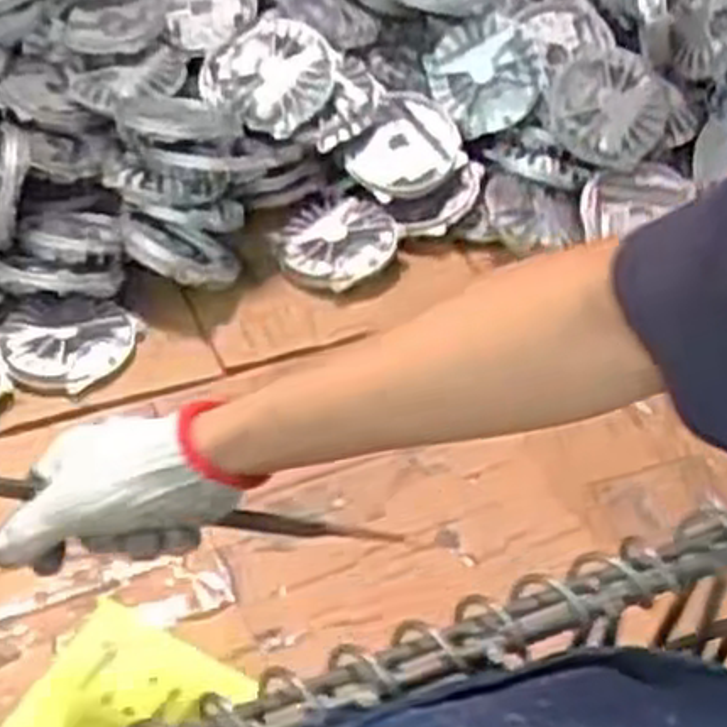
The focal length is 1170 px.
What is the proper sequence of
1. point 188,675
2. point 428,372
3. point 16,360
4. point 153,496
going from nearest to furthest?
point 428,372 < point 153,496 < point 188,675 < point 16,360

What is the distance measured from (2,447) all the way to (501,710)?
59.3 cm

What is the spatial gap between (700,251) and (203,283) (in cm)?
60.5

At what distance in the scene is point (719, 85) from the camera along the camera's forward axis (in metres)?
1.040

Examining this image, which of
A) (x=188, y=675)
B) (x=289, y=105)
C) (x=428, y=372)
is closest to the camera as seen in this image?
(x=428, y=372)

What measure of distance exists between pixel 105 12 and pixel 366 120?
29.0 cm

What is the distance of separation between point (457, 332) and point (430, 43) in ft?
2.009

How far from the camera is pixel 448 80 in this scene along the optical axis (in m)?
1.067

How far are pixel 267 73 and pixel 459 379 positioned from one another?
565mm

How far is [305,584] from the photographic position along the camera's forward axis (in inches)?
32.94

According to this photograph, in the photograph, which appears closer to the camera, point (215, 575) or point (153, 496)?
point (153, 496)

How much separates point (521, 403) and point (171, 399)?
44.5 cm

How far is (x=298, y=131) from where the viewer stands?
3.411 ft

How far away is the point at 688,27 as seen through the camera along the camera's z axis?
1.050 m

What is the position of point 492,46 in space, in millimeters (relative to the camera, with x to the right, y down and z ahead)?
(119, -291, 1056)

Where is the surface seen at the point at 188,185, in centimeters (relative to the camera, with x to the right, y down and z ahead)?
(-14.9, -15.2, 98.7)

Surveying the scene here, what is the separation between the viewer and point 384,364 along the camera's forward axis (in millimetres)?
559

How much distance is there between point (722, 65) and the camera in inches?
40.60

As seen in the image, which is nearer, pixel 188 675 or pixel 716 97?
pixel 188 675

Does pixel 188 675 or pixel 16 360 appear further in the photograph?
pixel 16 360

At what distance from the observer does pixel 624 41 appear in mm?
1057

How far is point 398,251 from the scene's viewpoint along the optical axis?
1.034 meters

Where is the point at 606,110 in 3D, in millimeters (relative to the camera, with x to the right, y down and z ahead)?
(220, -229, 1046)
